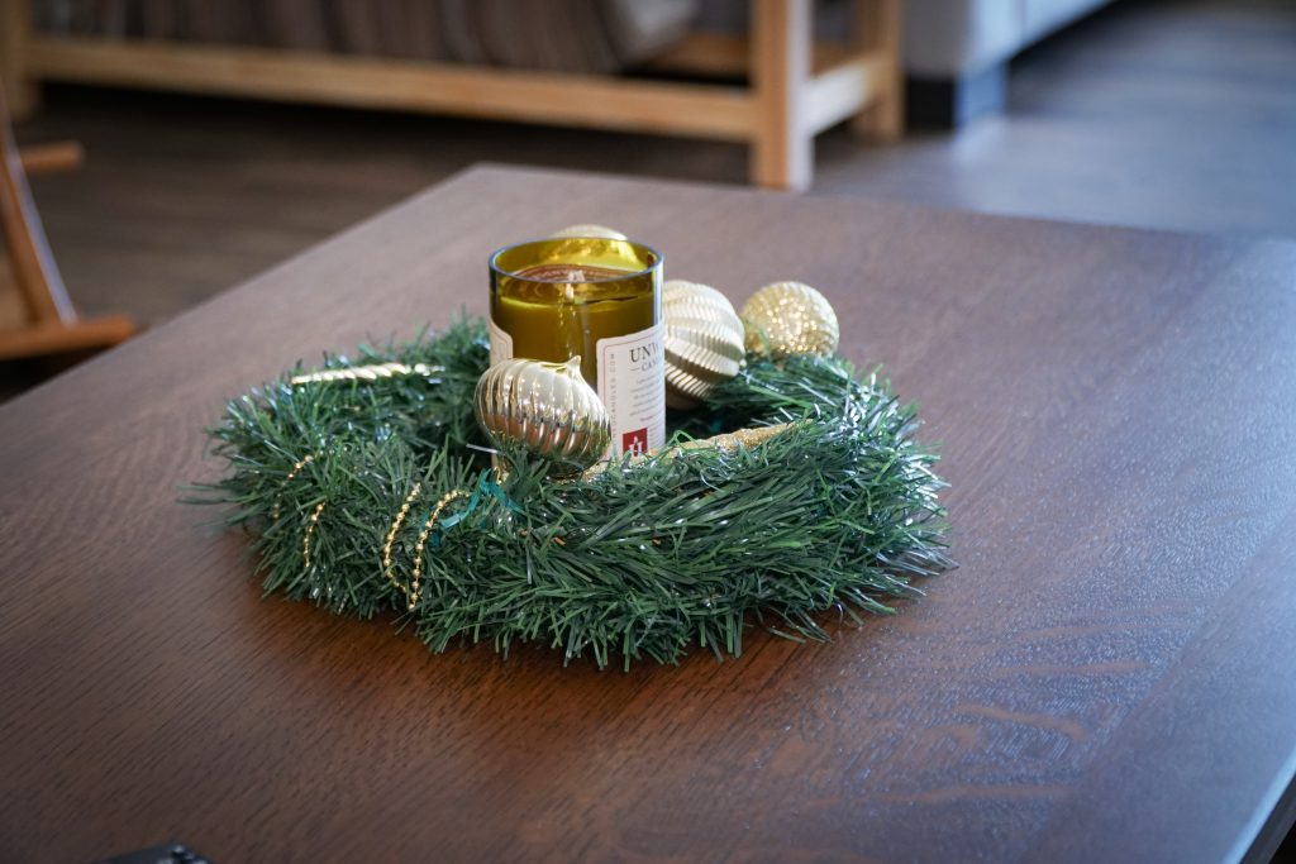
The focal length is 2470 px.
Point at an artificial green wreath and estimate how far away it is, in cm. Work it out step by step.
Location: (592, 531)
Opposite edges: (209, 495), (946, 526)
Apparent span = √((946 − 209)² + (526 − 495)²) = 738 px
True span ≈ 34.2 cm
Depth = focal length × true span ÷ apparent span = 2470 × 34.2 ÷ 738 = 114.5 cm
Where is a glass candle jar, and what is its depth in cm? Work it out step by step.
Location: (589, 323)
Opposite edges: (524, 246), (663, 442)
Apparent span = √((663 − 524)² + (442 − 246)²) = 240 px
True span ≈ 11.6 cm
Depth = focal length × true span ÷ apparent span = 2470 × 11.6 ÷ 240 = 119.4 cm
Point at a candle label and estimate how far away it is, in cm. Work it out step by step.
Location: (634, 390)
Opposite edges: (632, 333), (637, 452)
Apparent span = √((637 − 632)² + (452 − 333)²) = 119 px
True span ≈ 5.8 cm
Depth = focal length × true span ÷ apparent span = 2470 × 5.8 ÷ 119 = 120.4 cm
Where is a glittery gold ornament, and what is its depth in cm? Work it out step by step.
Location: (544, 411)
Opposite edges: (479, 380), (609, 442)
Apparent span = √((609 − 479)² + (442 − 380)²) = 144 px
True span ≈ 6.7 cm
Depth = focal length × true span ÷ apparent span = 2470 × 6.7 ÷ 144 = 114.9 cm
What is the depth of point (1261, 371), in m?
1.381
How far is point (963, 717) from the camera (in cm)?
106.4
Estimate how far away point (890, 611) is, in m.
1.145
